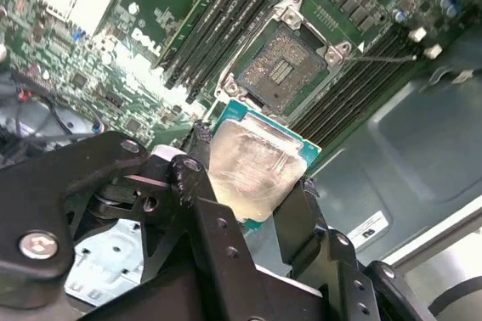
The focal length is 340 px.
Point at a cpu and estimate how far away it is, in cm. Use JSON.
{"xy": [255, 169], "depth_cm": 14.4}
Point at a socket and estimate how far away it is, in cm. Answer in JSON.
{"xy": [284, 64], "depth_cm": 27.7}
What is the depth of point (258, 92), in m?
0.289
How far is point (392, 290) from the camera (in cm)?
10.3
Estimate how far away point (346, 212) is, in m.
0.265
